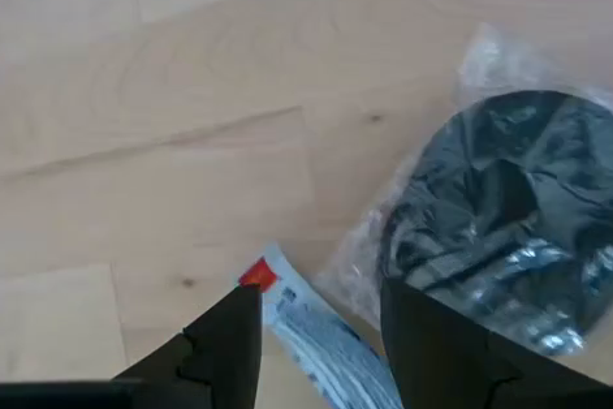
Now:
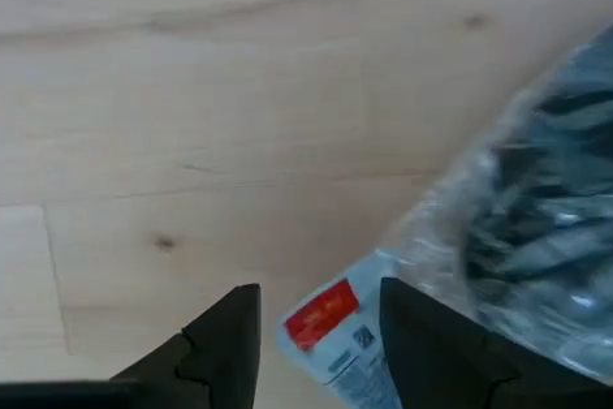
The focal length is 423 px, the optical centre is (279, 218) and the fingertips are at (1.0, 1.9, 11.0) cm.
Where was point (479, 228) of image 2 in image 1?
[383, 261]
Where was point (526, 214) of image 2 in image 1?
[411, 246]
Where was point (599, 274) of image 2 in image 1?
[466, 285]
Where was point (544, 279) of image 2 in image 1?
[433, 289]
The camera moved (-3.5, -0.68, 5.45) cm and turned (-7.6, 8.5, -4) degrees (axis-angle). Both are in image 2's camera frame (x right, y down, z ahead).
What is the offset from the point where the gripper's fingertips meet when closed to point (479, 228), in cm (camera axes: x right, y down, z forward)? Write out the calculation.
Match in image 1: (383, 261)
Lens distortion: small
With the camera's turn undone = (383, 261) rotated by (7.6, -8.5, 4) degrees = (317, 209)
Disparity in x = 317 − 479 = -162 px
Pixels from centre = 317 − 279 = 38 px
Depth = (focal length × move right − pixels from centre × move ahead) / disparity = (423 × (-3.5) − 38 × 5.45) / (-162) = (-1480.5 − 207.1) / (-162) = -1687.6 / (-162) = 10.4 cm
Right of the camera = (x − centre x) × depth / focal length = (479 − 279) × 10.4 / 423 = 4.9 cm
Down from the camera = (y − centre y) × depth / focal length = (228 − 218) × 10.4 / 423 = 0.2 cm
From the fingertips = (right, down, depth) − fingertips = (4.9, 0.2, 10.4) − (1.0, 1.9, 11.0) = (3.9, -1.7, -0.6) cm
Is that point where the fingertips would close? maybe
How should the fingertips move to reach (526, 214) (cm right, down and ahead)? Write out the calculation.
Match in image 1: (411, 246)
Lens distortion: small
With the camera's turn undone = (411, 246) rotated by (7.6, -8.5, 4) degrees = (344, 196)
Disparity in x = 344 − 526 = -182 px
Pixels from centre = 344 − 279 = 65 px
Depth = (focal length × move right − pixels from centre × move ahead) / disparity = (423 × (-3.5) − 65 × 5.45) / (-182) = (-1480.5 − 354.25) / (-182) = -1834.75 / (-182) = 10.1 cm
Right of the camera = (x − centre x) × depth / focal length = (526 − 279) × 10.1 / 423 = 5.9 cm
Down from the camera = (y − centre y) × depth / focal length = (214 − 218) × 10.1 / 423 = -0.1 cm
From the fingertips = (right, down, depth) − fingertips = (5.9, -0.1, 10.1) − (1.0, 1.9, 11.0) = (4.9, -2.0, -0.9) cm
Is that point where the fingertips would close? no
